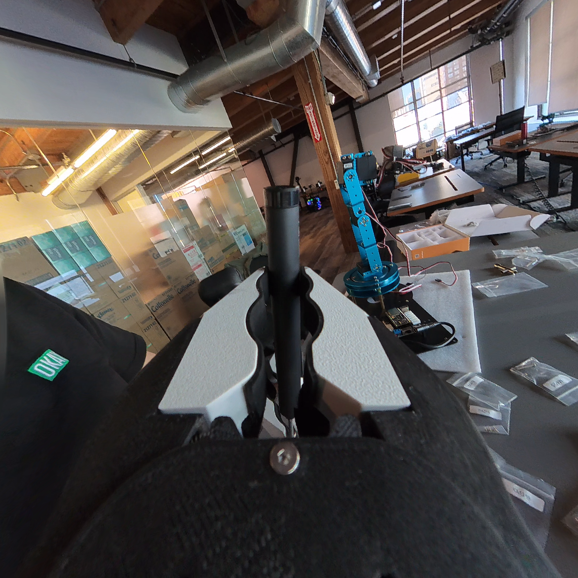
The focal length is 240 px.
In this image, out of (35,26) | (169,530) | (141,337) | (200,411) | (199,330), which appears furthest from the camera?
(35,26)

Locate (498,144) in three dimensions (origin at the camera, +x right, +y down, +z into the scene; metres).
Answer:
(3.081, -2.118, 3.558)

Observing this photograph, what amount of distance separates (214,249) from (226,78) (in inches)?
73.40

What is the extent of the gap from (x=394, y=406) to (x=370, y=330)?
29mm

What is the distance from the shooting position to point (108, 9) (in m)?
2.234

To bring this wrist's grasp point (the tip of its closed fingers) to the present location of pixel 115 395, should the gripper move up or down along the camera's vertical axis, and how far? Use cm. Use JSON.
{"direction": "down", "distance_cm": 14.0}

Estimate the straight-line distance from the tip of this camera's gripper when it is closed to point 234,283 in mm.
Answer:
94

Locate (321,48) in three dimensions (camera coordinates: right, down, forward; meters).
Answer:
(0.465, -3.393, 3.423)

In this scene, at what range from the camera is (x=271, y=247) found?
0.125 meters

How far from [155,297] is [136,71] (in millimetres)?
2358

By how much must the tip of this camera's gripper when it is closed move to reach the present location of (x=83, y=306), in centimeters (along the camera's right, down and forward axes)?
(-162.9, 15.0, 176.8)

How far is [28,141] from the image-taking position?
10.851 feet

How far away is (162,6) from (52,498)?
4.154 metres

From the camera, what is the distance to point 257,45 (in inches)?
91.96

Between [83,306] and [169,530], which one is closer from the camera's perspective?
[169,530]

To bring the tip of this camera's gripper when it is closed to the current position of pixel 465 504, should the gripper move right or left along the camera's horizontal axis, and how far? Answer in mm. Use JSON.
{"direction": "right", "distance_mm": 34}

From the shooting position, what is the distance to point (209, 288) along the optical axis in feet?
0.757

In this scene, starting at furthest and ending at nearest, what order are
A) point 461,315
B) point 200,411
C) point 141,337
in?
point 461,315 → point 141,337 → point 200,411

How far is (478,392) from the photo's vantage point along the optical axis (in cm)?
31.4

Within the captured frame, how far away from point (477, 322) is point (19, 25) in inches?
130.35

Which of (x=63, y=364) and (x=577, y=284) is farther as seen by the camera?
(x=577, y=284)

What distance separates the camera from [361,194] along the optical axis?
1.531ft

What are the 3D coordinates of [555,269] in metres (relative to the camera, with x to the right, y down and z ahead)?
(0.511, -0.038, 0.465)

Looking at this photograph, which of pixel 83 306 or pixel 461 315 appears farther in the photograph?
pixel 83 306

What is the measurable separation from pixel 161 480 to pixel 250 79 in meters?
3.464

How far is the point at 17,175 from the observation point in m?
3.759

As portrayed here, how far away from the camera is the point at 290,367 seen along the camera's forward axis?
150mm
